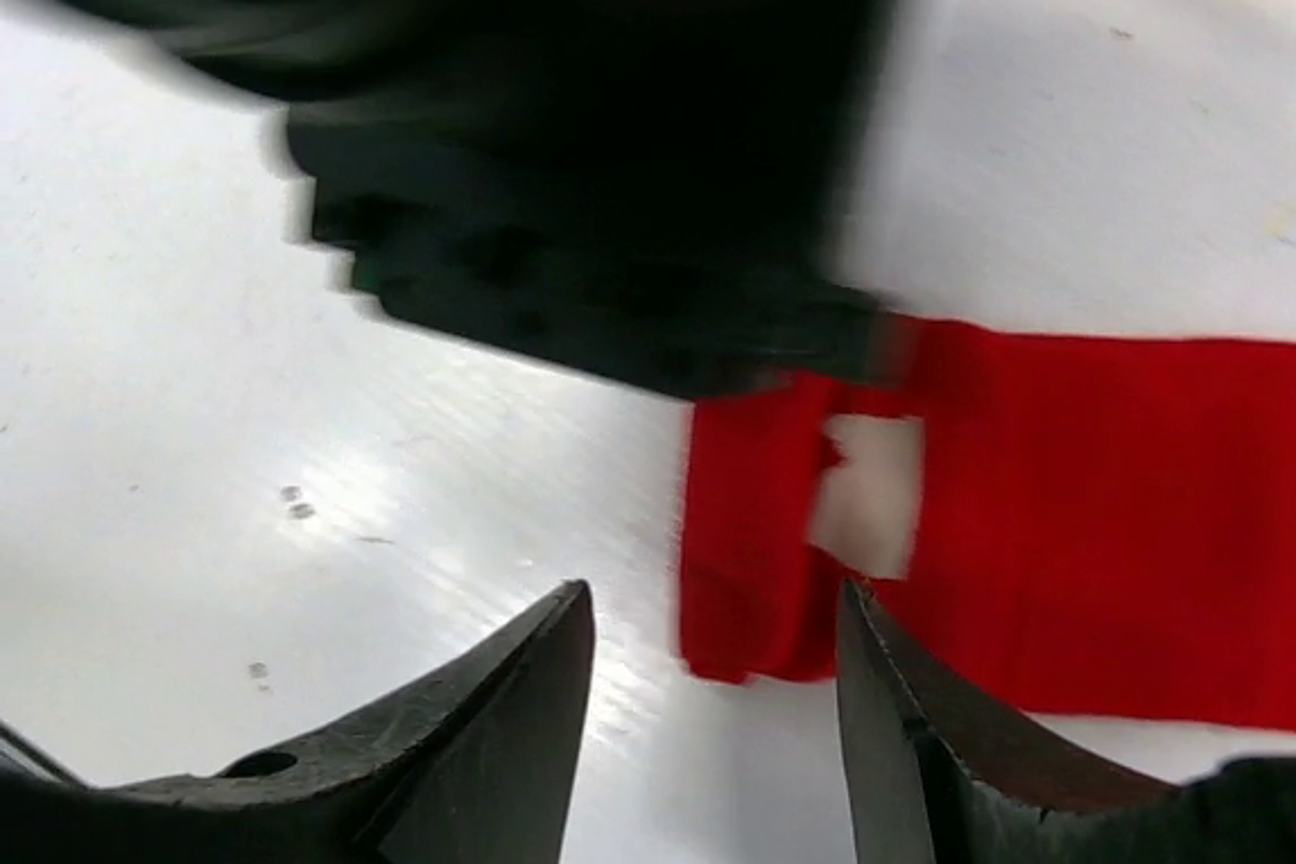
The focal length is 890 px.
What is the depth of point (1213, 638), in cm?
19.0
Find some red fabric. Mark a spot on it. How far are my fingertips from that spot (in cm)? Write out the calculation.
Where the fingertips would meet: at (710, 610), depth: about 14.9 cm
Red fabric: at (1172, 528), depth: about 19.1 cm
Forward = object depth - fingertip depth = 19.1 - 14.9 = 4.2 cm
Right of the fingertips: about 9.8 cm
Down from the fingertips: about -1.2 cm
Straight-line distance = sqrt(forward^2 + right^2 + down^2) = sqrt(4.2^2 + 9.8^2 + (-1.2)^2) = 10.7 cm
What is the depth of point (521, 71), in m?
0.071
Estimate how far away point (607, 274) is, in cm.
10.2
